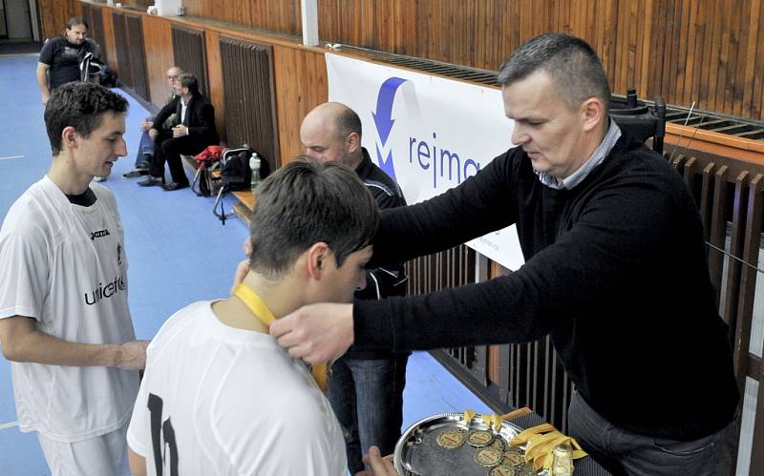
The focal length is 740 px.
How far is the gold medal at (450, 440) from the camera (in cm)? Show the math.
Endpoints: (435, 439), (465, 439)
True size ≈ 8.8 cm
Apparent size = 465 − 435 = 30 px
Depth = focal length × true size / apparent size = 740 × 8.8 / 30 = 217.1 cm
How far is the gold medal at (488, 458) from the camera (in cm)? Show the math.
Endpoints: (475, 457), (502, 457)
True size ≈ 7.8 cm
Apparent size = 502 − 475 = 27 px
Depth = focal length × true size / apparent size = 740 × 7.8 / 27 = 213.8 cm
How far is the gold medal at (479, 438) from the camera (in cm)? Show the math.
Endpoints: (467, 439), (494, 439)
True size ≈ 7.9 cm
Apparent size = 494 − 467 = 27 px
Depth = focal length × true size / apparent size = 740 × 7.9 / 27 = 216.5 cm
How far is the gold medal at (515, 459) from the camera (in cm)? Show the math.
Endpoints: (503, 457), (524, 461)
True size ≈ 6.2 cm
Apparent size = √((524 − 503)² + (461 − 457)²) = 21 px
Depth = focal length × true size / apparent size = 740 × 6.2 / 21 = 218.5 cm
